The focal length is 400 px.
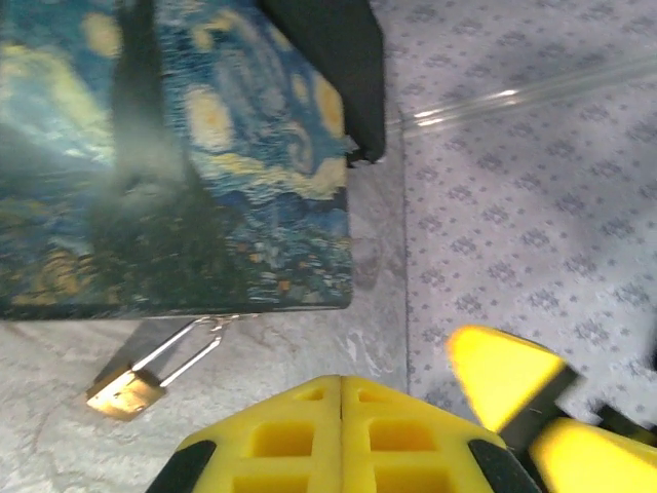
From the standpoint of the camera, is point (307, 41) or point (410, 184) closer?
point (307, 41)

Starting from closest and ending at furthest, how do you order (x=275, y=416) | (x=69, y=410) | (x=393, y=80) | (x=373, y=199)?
(x=275, y=416) → (x=69, y=410) → (x=373, y=199) → (x=393, y=80)

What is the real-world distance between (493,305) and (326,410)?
736 mm

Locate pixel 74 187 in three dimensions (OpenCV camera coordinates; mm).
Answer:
(-82, -19, 127)

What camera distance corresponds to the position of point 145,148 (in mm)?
153

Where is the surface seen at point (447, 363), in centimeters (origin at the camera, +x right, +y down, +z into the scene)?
(21.2, 21.6, 75.0)

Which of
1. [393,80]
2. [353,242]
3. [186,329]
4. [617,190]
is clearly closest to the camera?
[186,329]

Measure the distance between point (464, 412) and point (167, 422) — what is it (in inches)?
23.72

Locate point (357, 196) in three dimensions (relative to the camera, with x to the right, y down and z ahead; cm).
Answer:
(3.5, -7.2, 57.6)

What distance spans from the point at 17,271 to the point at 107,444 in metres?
0.146

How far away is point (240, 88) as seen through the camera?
211mm

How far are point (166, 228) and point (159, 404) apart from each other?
140 mm

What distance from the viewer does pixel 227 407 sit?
0.970 feet

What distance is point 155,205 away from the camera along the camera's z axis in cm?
15.5

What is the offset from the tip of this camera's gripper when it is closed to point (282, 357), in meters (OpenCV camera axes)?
(-0.047, 0.065, 0.272)

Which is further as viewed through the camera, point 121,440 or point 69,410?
point 121,440

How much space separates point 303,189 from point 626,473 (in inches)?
8.11

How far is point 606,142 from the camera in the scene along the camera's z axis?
0.735 m

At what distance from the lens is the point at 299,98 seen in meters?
0.268

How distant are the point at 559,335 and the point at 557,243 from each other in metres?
0.163

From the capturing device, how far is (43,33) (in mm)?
124

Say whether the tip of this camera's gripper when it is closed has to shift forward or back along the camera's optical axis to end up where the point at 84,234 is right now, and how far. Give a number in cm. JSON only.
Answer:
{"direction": "forward", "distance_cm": 3.5}

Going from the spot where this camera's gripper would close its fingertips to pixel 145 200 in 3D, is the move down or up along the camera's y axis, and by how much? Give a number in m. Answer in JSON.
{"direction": "up", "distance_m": 0.052}

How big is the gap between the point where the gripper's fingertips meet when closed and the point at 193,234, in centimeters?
10.7

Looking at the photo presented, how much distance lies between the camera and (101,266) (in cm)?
13.2

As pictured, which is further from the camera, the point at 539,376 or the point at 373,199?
the point at 373,199

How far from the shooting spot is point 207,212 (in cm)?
18.0
